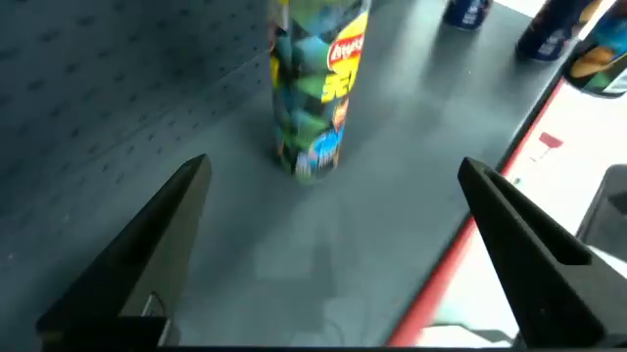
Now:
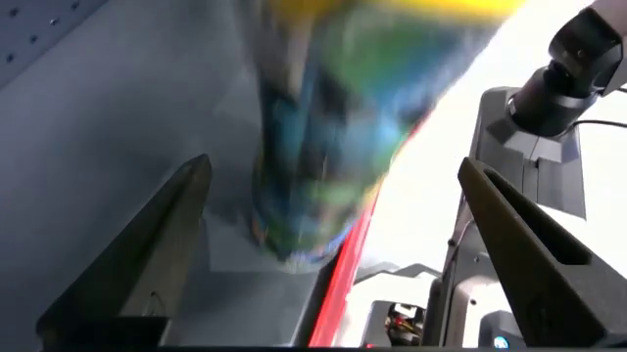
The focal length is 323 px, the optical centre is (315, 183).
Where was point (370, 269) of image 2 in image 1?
[449, 321]
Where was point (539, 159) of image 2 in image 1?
out of view
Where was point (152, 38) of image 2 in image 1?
hidden
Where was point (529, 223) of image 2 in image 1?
on the gripper
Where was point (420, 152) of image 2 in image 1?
hidden
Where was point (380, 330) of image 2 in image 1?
out of view
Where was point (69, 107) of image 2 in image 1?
hidden
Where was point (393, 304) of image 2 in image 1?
out of view
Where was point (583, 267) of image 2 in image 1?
on the gripper
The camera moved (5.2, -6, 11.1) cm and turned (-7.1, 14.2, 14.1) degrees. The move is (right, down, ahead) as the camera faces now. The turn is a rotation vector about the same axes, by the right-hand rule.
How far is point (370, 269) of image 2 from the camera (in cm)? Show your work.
Match in image 1: (449, 321)
Lens distortion: small
Without the rotation = (449, 321) rotated by (7.1, -14.2, -14.1) degrees = (381, 245)
Parallax in y = 245 - 269 = -24 px
Pixels from centre = 245 - 183 = 62 px
Depth = (focal length · move down - pixels from centre · move ahead) / parallax = (323 · (-6) - 62 · 11.1) / (-24) = (-1938 - 688.2) / (-24) = -2626.2 / (-24) = 109.4 cm
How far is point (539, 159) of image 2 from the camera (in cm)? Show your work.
Match in image 1: out of view, so can't triangulate
Depth by eye ≈ 46.2 cm
